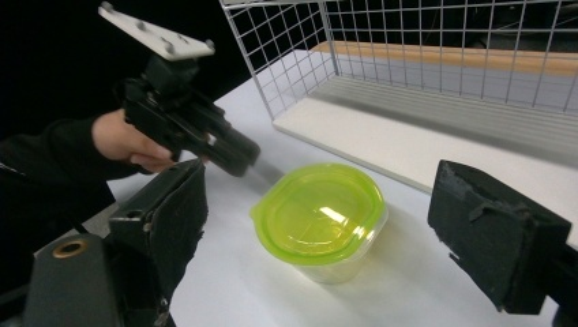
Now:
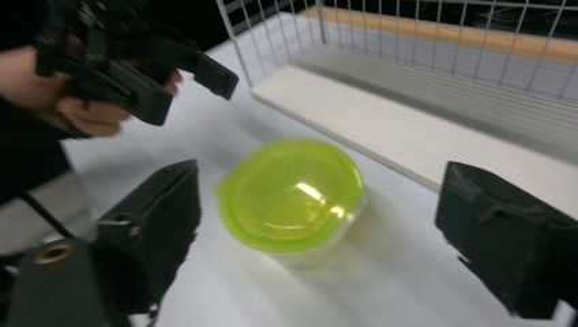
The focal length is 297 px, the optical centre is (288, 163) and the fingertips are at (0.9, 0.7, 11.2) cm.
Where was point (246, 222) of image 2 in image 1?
[279, 240]
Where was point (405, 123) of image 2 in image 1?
[420, 143]
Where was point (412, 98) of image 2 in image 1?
[424, 120]
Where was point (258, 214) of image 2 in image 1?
[290, 233]
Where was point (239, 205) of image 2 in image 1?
[273, 225]
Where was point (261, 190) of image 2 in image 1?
[292, 211]
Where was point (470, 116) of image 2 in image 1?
[481, 132]
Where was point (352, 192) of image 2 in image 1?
[374, 210]
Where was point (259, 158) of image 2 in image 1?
[288, 183]
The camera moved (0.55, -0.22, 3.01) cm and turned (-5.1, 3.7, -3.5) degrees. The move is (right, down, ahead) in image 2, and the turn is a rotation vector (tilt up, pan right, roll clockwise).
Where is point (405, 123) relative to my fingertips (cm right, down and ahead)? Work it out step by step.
Same point in image 1: (420, 143)
Lens distortion: small
Corrected for the turn = (420, 143) rotated by (5.1, -3.7, 3.5) degrees = (400, 125)
Parallax in x = 400 − 405 = -5 px, too small to triangulate
Estimated depth ≈ 30.7 cm
Right of the camera = (x − centre x) × depth ÷ focal length = (405 − 288) × 30.7 ÷ 297 = 12.1 cm
Down from the camera = (y − centre y) × depth ÷ focal length = (123 − 163) × 30.7 ÷ 297 = -4.1 cm
From the fingertips = (right, down, depth) − fingertips = (12.1, -4.1, 30.7) − (0.9, 0.7, 11.2) = (11.2, -4.8, 19.5) cm
Would the fingertips close on that exact spot? no
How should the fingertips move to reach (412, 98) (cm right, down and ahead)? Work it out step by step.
Same point in image 1: (424, 120)
Lens distortion: small
Corrected for the turn = (424, 120) rotated by (5.1, -3.7, 3.5) degrees = (406, 102)
Parallax in x = 406 − 412 = -6 px, too small to triangulate
Estimated depth ≈ 33.2 cm
Right of the camera = (x − centre x) × depth ÷ focal length = (412 − 288) × 33.2 ÷ 297 = 13.9 cm
Down from the camera = (y − centre y) × depth ÷ focal length = (98 − 163) × 33.2 ÷ 297 = -7.3 cm
From the fingertips = (right, down, depth) − fingertips = (13.9, -7.3, 33.2) − (0.9, 0.7, 11.2) = (13.0, -8.0, 22.0) cm
Would the fingertips close on that exact spot? no
